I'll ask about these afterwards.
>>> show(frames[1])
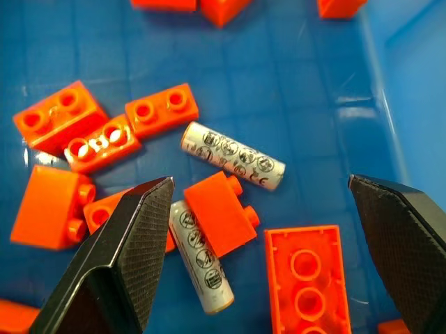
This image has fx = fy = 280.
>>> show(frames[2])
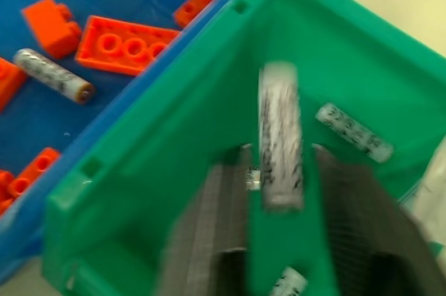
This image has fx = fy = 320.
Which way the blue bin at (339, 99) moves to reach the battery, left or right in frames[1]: left.
